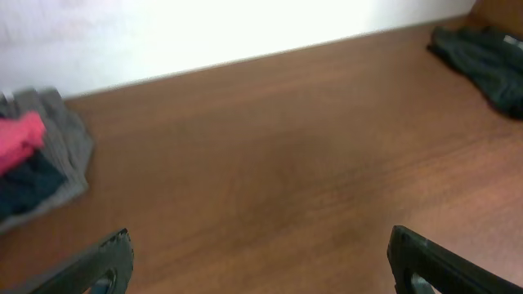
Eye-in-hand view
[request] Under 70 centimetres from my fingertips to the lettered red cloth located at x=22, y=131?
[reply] Yes.
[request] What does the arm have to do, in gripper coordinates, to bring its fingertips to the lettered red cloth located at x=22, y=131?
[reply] 33.2 centimetres to the left, 6.7 centimetres down, 26.5 centimetres forward.
